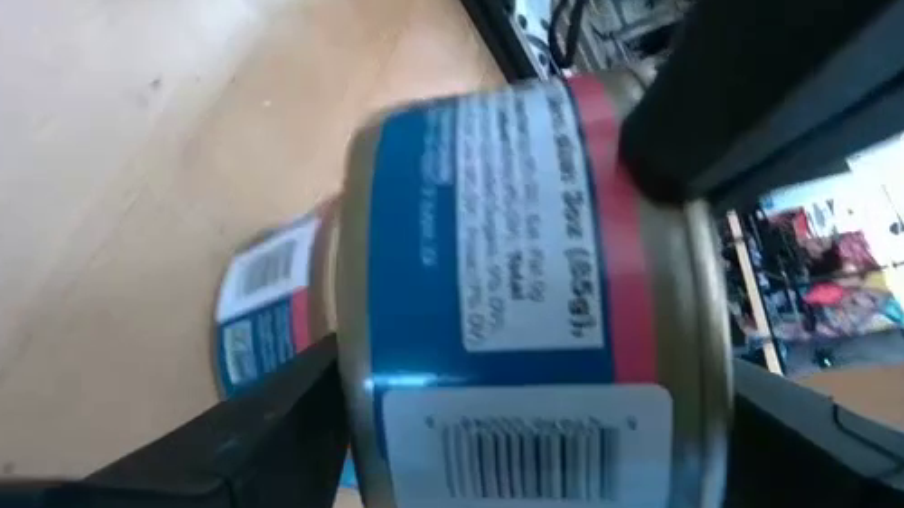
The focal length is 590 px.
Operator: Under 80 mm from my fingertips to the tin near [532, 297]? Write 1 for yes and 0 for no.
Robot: 1
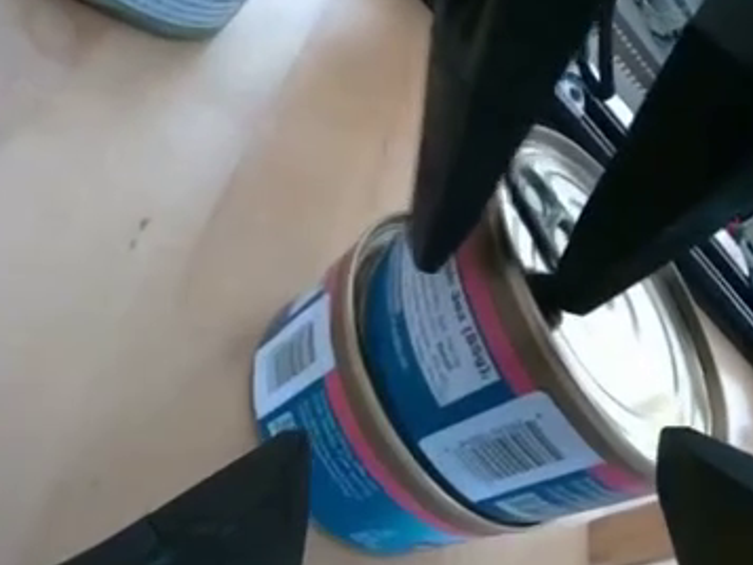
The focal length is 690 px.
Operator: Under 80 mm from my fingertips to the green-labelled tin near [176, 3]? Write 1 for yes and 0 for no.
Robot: 0
